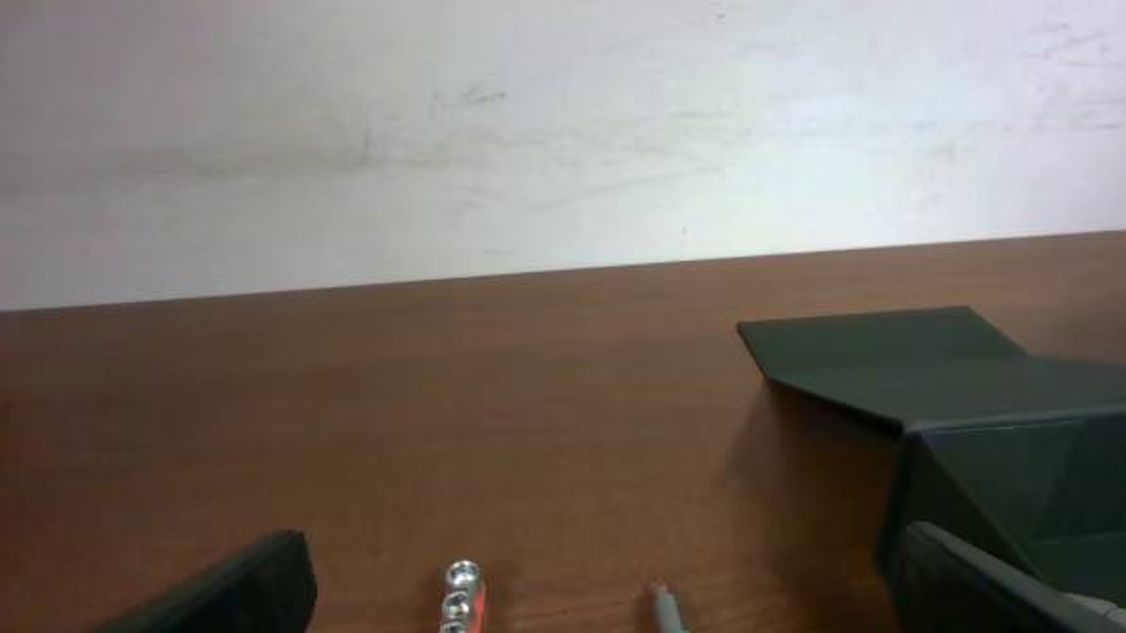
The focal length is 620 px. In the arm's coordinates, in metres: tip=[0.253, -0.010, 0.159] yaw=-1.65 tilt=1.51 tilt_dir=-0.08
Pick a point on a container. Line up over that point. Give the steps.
Container: pixel (1030, 444)
Where the gripper would land: below the picture
Gap right in the picture ≈ 0.190 m
Gap up in the picture ≈ 0.151 m
Picture right, in the arm's axes = (cos(yaw), sin(yaw)) = (cos(-1.65), sin(-1.65)) = (-0.079, -0.997)
Picture up, in the arm's axes = (-sin(yaw), cos(yaw)) = (0.997, -0.079)
Move = gap right × picture right + gap up × picture up = 0.190 × (-0.079, -0.997) + 0.151 × (0.997, -0.079) = (0.136, -0.201) m
Target = tip + move = (0.253, -0.010) + (0.136, -0.201) = (0.389, -0.211) m
Distance to move = √(0.136² + (-0.201)²) = 0.243 m
Lined up before moving (within 0.02 m)? 0.243 ≥ 0.02, so no
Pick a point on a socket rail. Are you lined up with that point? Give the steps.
Socket rail: pixel (460, 615)
Where the gripper would land: below the picture
Gap right in the picture ≈ -0.065 m
Gap up in the picture ≈ 0.100 m
Picture right, in the arm's axes = (cos(yaw), sin(yaw)) = (cos(-1.65), sin(-1.65)) = (-0.079, -0.997)
Picture up, in the arm's axes = (-sin(yaw), cos(yaw)) = (0.997, -0.079)
Move = gap right × picture right + gap up × picture up = -0.065 × (-0.079, -0.997) + 0.100 × (0.997, -0.079) = (0.105, 0.057) m
Target = tip + move = (0.253, -0.010) + (0.105, 0.057) = (0.358, 0.047) m
Distance to move = √(0.105² + 0.057²) = 0.119 m
Lined up (within 0.02 m)? 0.119 ≥ 0.02, so no
